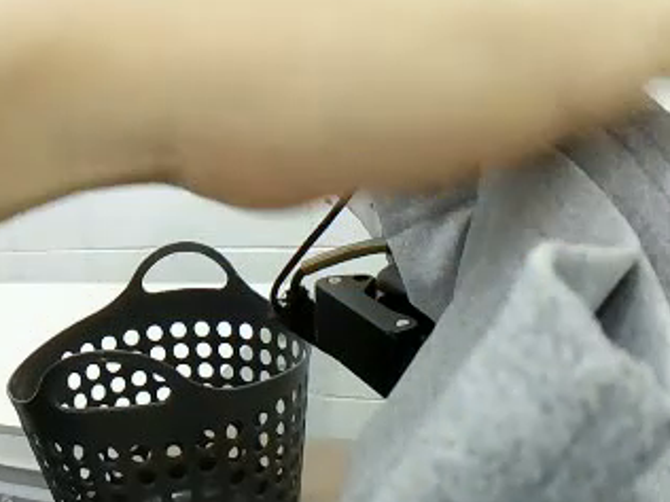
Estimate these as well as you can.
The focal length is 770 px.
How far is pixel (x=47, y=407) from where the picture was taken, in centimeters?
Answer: 47.9
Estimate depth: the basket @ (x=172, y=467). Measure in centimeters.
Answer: 49.7
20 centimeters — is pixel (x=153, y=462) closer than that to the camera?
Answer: No.
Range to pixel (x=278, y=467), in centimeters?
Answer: 55.9
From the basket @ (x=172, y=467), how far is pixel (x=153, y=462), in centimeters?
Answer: 1.5
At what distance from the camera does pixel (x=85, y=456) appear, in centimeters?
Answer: 48.6
